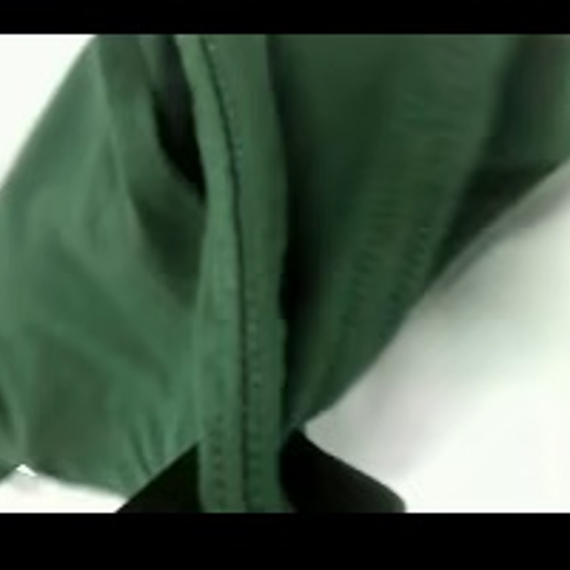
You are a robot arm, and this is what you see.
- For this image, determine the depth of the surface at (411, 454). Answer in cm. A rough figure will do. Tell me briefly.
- Along the camera's viewing axis, the surface at (411, 454) is 20 cm out.
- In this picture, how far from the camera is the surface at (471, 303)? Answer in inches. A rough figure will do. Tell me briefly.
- The surface at (471, 303) is at a depth of 7 in.
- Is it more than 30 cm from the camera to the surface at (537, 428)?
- no
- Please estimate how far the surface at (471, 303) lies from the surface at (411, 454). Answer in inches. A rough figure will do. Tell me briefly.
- A string stretched from the surface at (471, 303) to the surface at (411, 454) would measure 2 in.
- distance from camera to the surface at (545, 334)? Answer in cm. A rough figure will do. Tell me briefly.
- The distance between the lens and the surface at (545, 334) is 16 cm.
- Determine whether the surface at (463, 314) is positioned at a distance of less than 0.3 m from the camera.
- yes
